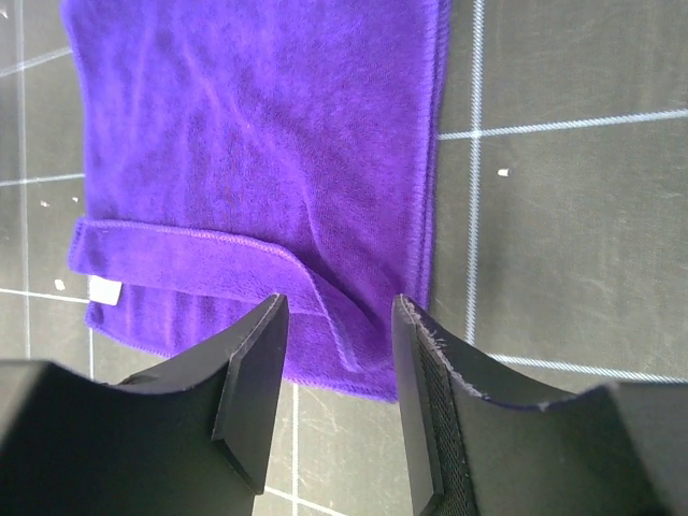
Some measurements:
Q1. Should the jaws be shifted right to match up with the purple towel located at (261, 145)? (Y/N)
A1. N

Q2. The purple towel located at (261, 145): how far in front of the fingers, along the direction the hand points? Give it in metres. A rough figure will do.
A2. 0.14 m

